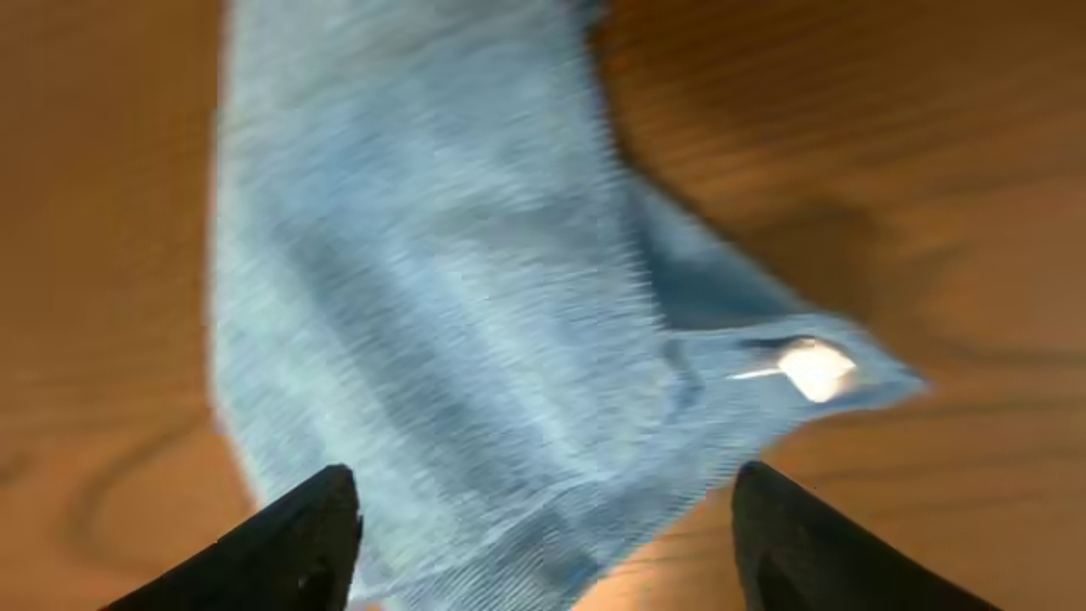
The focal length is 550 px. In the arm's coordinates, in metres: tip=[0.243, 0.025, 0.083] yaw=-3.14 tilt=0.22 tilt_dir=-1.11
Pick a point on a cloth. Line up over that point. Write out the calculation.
Cloth: pixel (496, 325)
Spot straight below the gripper: (566, 339)
Error right in the picture ≈ -0.025 m
Error up in the picture ≈ 0.004 m
Picture right, in the arm's axes = (cos(yaw), sin(yaw)) = (cos(-3.14), sin(-3.14)) = (-1.000, -0.002)
Picture up, in the arm's axes = (-sin(yaw), cos(yaw)) = (0.002, -1.000)
Move = error right · picture right + error up · picture up = -0.025 · (-1.000, -0.002) + 0.004 · (0.002, -1.000) = (0.025, -0.004) m
New position = tip + move = (0.243, 0.025) + (0.025, -0.004) = (0.268, 0.021) m
Length of the move = √(0.025² + (-0.004)²) = 0.025 m
Lined up already (within 0.02 m)? 0.025 ≥ 0.02, so no
